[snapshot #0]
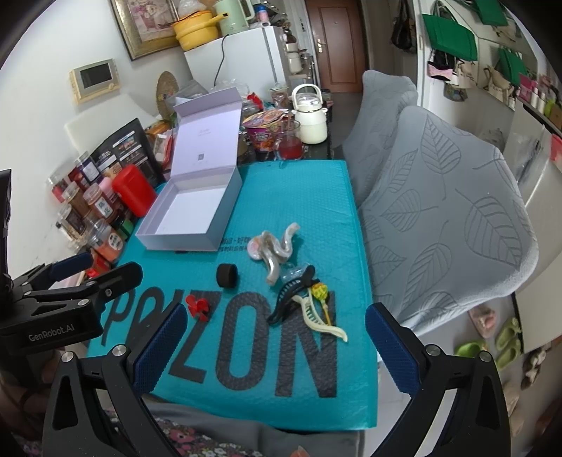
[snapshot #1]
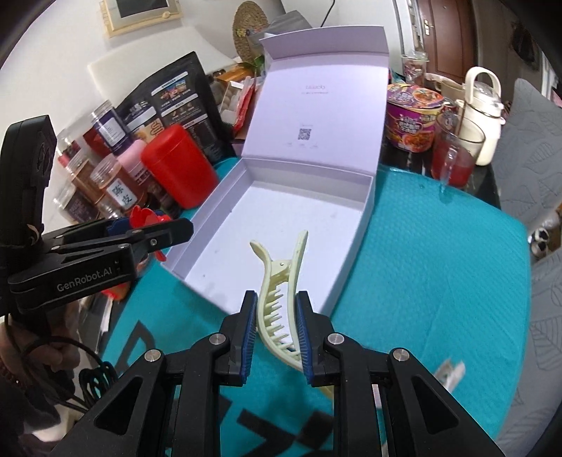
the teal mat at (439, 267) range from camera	21.0 centimeters
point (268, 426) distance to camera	17.5 centimeters
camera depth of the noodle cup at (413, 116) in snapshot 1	26.9 centimeters
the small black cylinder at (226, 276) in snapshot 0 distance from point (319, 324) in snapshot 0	17.1 centimeters
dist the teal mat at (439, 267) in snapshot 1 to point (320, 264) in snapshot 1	15.6 centimeters
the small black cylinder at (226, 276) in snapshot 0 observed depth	35.8 centimeters
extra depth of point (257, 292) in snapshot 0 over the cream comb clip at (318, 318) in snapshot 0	6.7 centimeters
